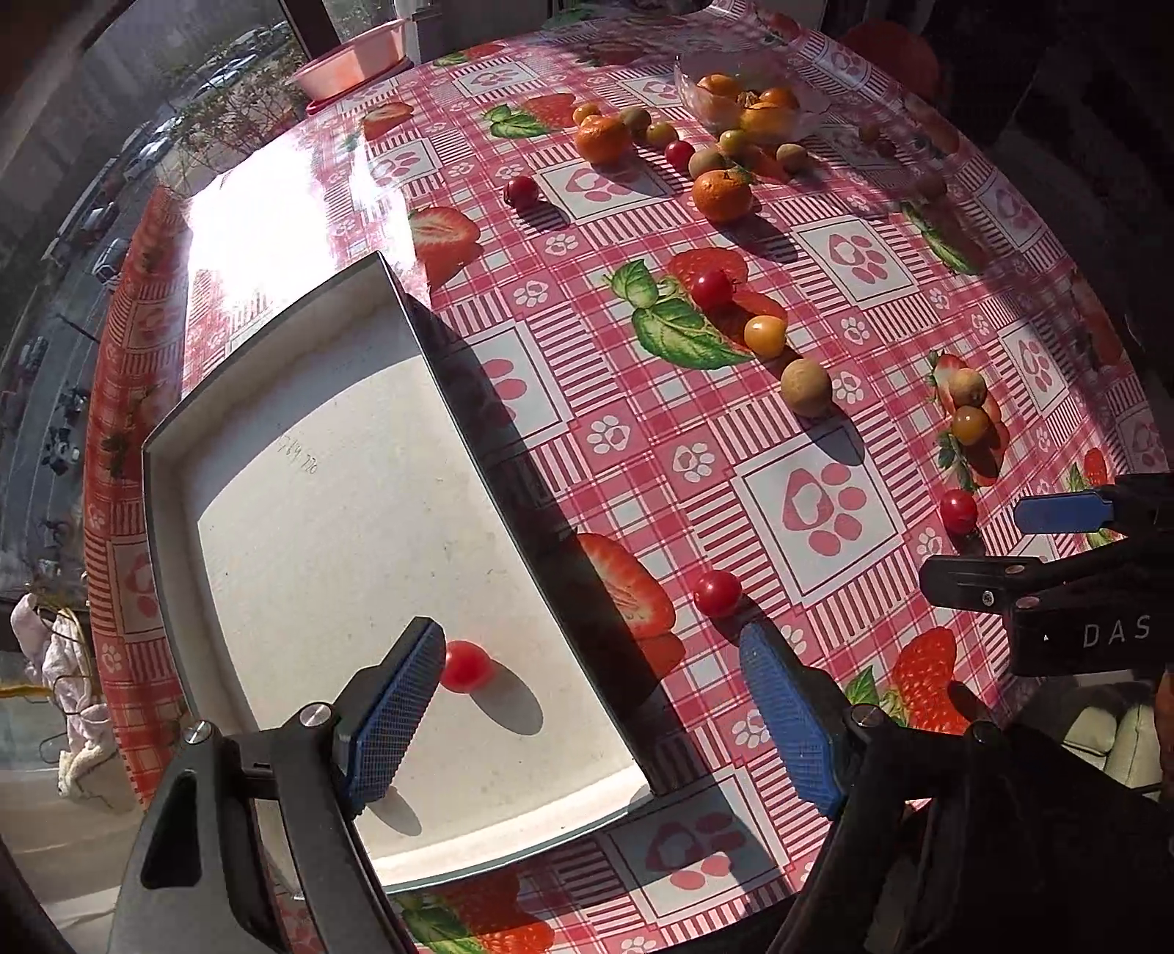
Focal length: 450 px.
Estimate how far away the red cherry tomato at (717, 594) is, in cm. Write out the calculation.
Physical size ≈ 1.9 cm
Edge pixels: (717, 570), (717, 617)
Size in the image = 617 - 570 = 47 px
Depth = focal length * physical size / size in the image = 450 * 1.9 / 47 = 18.2 cm
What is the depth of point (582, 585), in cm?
19.3
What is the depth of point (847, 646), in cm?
18.0
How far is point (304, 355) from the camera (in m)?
0.222
